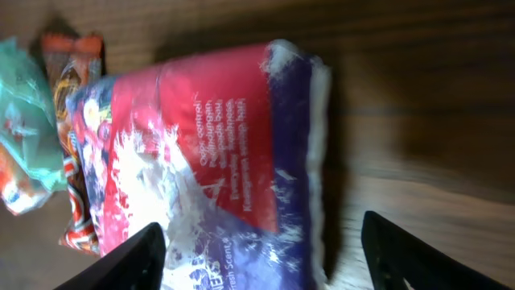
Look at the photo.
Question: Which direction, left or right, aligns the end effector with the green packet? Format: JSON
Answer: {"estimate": "left"}

